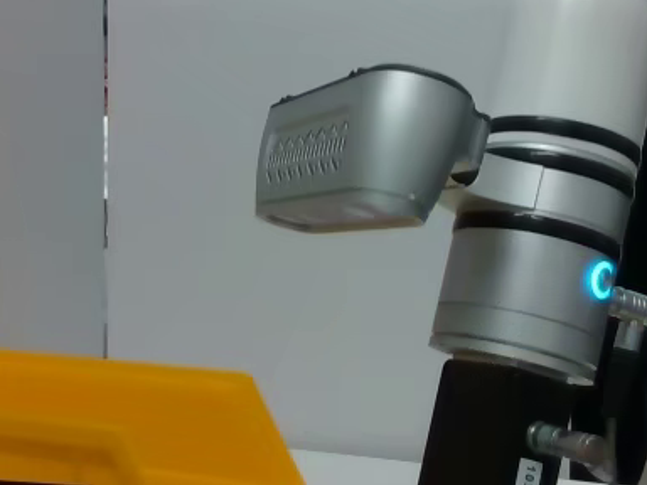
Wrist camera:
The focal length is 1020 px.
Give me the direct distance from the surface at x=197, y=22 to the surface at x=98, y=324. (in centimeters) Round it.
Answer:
28
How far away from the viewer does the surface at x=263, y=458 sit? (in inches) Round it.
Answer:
22
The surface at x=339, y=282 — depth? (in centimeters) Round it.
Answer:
87
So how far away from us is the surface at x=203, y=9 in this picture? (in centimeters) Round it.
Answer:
88
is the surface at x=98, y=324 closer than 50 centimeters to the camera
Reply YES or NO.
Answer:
NO
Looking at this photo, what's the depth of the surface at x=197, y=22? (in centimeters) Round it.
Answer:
88
